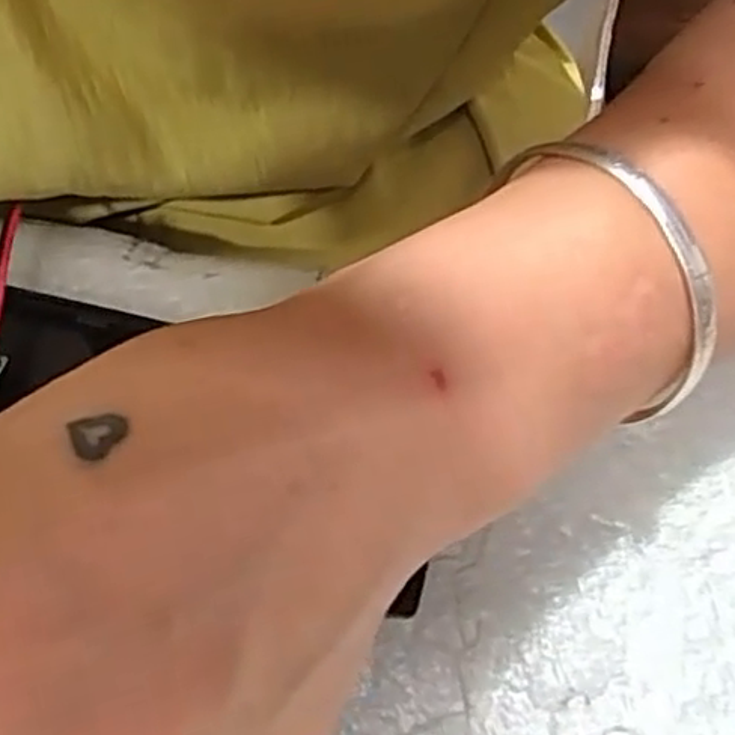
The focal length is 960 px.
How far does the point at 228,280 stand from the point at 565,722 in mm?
124

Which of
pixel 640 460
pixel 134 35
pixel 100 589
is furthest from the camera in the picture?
pixel 640 460

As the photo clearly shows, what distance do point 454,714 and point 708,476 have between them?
74 mm

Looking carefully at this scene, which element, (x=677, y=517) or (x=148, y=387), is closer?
(x=148, y=387)

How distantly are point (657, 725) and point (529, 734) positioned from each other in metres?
0.026

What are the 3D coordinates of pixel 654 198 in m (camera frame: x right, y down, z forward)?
(0.050, -0.030, 0.166)

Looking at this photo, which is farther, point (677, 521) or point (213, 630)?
point (677, 521)

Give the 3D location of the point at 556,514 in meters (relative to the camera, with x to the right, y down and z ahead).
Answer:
(0.041, 0.031, 0.208)

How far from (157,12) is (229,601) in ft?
0.395

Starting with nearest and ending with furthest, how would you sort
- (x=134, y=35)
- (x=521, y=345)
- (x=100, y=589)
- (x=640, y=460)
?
1. (x=100, y=589)
2. (x=521, y=345)
3. (x=134, y=35)
4. (x=640, y=460)

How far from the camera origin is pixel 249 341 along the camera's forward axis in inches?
5.70

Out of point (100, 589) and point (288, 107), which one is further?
point (288, 107)

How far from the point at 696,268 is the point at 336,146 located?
116 millimetres

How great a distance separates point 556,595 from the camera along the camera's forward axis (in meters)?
0.205

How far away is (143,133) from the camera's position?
0.704 feet

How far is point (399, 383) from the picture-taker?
0.145 meters

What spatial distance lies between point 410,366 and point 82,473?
50mm

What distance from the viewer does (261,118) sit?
0.231 m

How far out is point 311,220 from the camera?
32.0 cm

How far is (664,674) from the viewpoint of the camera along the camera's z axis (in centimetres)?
20.0

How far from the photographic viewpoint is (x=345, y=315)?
0.150m

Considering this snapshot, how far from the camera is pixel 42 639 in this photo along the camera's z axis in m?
0.110

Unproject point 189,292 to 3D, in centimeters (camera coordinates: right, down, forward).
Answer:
(-4.3, -1.8, 23.2)
